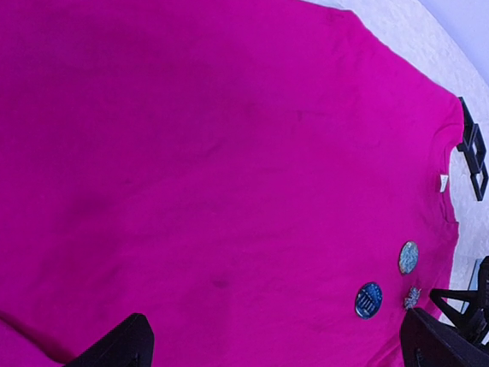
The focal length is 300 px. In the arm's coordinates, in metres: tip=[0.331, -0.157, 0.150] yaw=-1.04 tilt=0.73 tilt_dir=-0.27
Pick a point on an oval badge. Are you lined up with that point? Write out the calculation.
Oval badge: pixel (368, 301)
Spot straight below the gripper: (170, 256)
Error right in the image ≈ 0.216 m
Error up in the image ≈ -0.079 m
Image right, in the arm's axes = (cos(yaw), sin(yaw)) = (cos(-1.04), sin(-1.04)) = (0.506, -0.862)
Image up, in the arm's axes = (-sin(yaw), cos(yaw)) = (0.862, 0.506)
Move = error right × image right + error up × image up = 0.216 × (0.506, -0.862) + (-0.079) × (0.862, 0.506) = (0.041, -0.226) m
New position = tip + move = (0.331, -0.157) + (0.041, -0.226) = (0.372, -0.383) m
Distance to move = √(0.041² + (-0.226)²) = 0.230 m
Lined up (within 0.02 m)? 0.230 ≥ 0.02, so no
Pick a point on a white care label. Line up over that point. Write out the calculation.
White care label: pixel (444, 177)
Spot straight below the gripper: (170, 256)
Error right in the image ≈ 0.373 m
Error up in the image ≈ 0.066 m
Image right, in the arm's axes = (cos(yaw), sin(yaw)) = (cos(-1.04), sin(-1.04)) = (0.506, -0.862)
Image up, in the arm's axes = (-sin(yaw), cos(yaw)) = (0.862, 0.506)
Move = error right × image right + error up × image up = 0.373 × (0.506, -0.862) + 0.066 × (0.862, 0.506) = (0.246, -0.288) m
New position = tip + move = (0.331, -0.157) + (0.246, -0.288) = (0.577, -0.445) m
Distance to move = √(0.246² + (-0.288)²) = 0.379 m
Lined up already (within 0.02 m)? 0.379 ≥ 0.02, so no
